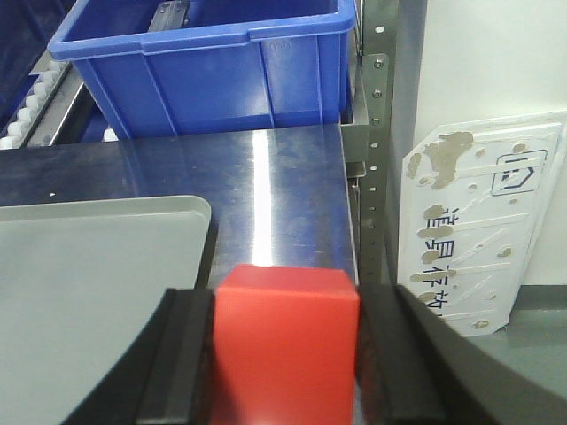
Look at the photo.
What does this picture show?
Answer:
A gripper's dark fingers are around a red block above a dark surface, with a pale grey tray on the left, a blue bin at the top and a worn white panel on the right.
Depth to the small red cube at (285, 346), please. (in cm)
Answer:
10.1
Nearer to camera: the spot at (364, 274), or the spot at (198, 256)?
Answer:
spot at (198, 256)
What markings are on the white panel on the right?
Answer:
Irregular brownish-grey patches with dark outlines
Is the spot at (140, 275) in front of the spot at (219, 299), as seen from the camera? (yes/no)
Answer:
no
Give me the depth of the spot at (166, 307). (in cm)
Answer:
10.4
